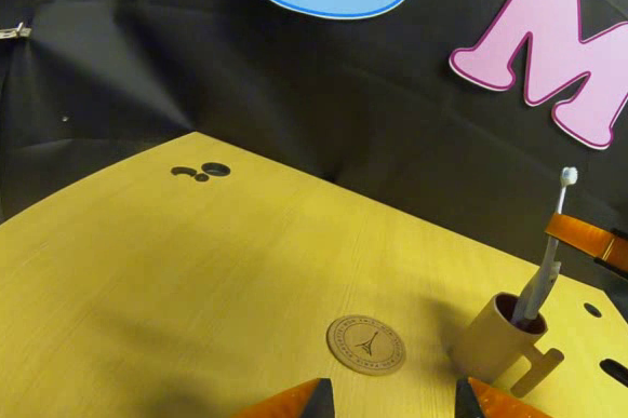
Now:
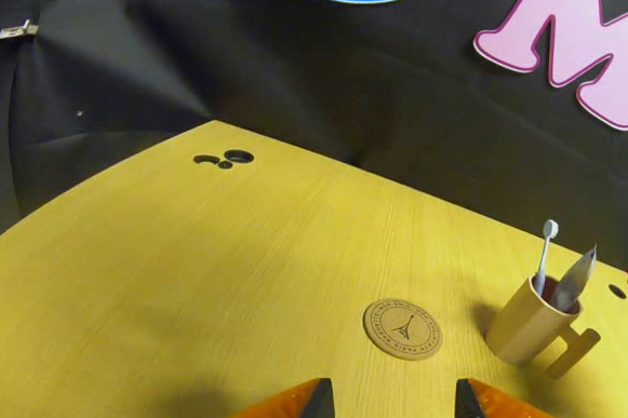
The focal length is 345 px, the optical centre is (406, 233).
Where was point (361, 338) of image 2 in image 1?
[324, 353]
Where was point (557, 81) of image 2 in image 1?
[532, 100]
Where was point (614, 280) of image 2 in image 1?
[589, 298]
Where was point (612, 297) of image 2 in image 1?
[587, 315]
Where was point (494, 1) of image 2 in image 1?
[472, 18]
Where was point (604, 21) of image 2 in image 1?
[583, 37]
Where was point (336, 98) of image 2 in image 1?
[314, 114]
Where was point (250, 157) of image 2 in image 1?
[227, 170]
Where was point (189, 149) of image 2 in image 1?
[168, 160]
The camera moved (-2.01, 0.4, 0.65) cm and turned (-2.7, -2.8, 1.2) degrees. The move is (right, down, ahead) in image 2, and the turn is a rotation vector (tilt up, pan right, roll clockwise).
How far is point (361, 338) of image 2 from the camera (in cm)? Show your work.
Match in image 1: (324, 353)
Lens distortion: too large to triangulate
Estimated depth ~ 33.0 cm
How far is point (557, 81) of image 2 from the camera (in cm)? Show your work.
Match in image 1: (532, 100)
Lens distortion: too large to triangulate
Estimated depth ~ 51.3 cm
